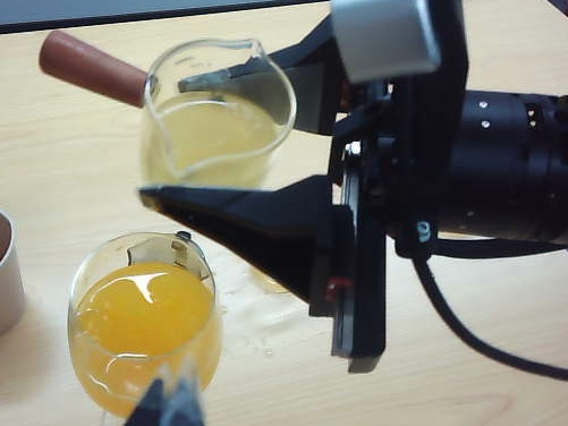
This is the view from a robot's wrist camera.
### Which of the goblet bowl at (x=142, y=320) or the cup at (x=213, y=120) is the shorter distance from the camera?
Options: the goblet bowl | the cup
the cup

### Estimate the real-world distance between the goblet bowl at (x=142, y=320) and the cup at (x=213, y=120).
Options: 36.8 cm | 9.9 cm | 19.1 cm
9.9 cm

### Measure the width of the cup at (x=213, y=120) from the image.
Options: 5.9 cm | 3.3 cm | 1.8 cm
5.9 cm

